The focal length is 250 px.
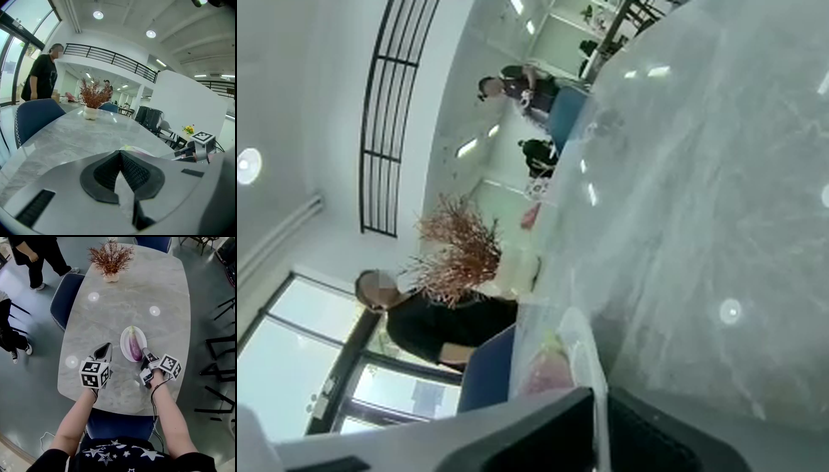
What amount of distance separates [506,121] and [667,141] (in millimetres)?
8185

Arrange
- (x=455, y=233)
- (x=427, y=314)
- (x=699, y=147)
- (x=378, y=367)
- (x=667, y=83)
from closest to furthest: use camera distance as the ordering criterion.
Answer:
(x=699, y=147) < (x=667, y=83) < (x=455, y=233) < (x=427, y=314) < (x=378, y=367)

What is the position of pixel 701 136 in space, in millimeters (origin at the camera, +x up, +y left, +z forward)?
(64, -98, 130)

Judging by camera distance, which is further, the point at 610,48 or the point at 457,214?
the point at 610,48

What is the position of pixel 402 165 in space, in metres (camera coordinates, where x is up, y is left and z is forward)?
(1.160, 2.177, 4.218)

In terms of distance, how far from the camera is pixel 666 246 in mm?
133

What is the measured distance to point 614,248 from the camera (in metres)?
0.203

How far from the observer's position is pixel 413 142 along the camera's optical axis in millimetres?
3998

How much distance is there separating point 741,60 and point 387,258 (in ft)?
17.838

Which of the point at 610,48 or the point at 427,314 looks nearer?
the point at 427,314

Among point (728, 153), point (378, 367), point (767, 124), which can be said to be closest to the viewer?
point (767, 124)

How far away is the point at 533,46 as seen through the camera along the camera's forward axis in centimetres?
680.0

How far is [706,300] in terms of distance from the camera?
9.0 centimetres

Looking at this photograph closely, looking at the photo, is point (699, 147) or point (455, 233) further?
point (455, 233)

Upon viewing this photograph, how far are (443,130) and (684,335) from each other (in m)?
4.759

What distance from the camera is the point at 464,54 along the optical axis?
11.730 feet

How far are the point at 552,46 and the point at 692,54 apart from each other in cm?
841.0

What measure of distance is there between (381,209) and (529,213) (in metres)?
3.921

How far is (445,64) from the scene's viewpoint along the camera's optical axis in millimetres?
3361

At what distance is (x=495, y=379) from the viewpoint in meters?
0.536

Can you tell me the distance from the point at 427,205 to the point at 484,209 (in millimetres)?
2660

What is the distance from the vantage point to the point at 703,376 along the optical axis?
7.6 cm

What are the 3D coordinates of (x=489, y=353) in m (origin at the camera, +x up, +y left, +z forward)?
(-0.285, 0.116, 0.606)
